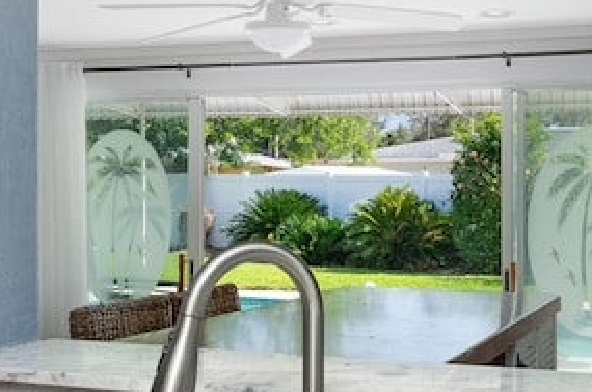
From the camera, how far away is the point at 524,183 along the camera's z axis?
19.1 ft

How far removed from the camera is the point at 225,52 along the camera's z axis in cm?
644

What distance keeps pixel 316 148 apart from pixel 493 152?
10.4 ft

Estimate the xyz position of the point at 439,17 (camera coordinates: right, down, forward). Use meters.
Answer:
(0.61, -0.76, 4.09)

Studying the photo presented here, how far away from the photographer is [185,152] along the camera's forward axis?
6.71m

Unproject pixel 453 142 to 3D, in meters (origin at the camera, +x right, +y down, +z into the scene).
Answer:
(1.85, -0.63, 11.26)

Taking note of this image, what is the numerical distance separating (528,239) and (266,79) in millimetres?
1985

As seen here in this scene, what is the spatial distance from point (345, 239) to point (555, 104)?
19.9 ft

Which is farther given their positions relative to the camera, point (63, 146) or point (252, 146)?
point (252, 146)

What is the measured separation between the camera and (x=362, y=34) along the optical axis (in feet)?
19.7

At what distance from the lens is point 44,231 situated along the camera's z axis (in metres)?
6.77

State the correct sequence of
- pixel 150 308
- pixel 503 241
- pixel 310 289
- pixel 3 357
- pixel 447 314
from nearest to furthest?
1. pixel 310 289
2. pixel 3 357
3. pixel 447 314
4. pixel 150 308
5. pixel 503 241

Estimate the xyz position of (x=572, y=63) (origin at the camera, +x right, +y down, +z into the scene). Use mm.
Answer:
(1621, -780, 5599)

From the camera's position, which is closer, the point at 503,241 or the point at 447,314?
the point at 447,314

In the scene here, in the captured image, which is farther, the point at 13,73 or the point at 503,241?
the point at 503,241

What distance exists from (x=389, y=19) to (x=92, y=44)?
3007 mm

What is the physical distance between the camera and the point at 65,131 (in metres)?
6.79

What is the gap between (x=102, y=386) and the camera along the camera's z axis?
1381mm

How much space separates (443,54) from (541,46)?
59 centimetres

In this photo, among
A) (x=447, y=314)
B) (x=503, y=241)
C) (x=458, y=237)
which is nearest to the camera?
(x=447, y=314)

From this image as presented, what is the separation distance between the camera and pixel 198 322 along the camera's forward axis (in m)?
1.15

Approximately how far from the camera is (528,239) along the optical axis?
5.77m

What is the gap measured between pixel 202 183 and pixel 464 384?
5430 millimetres
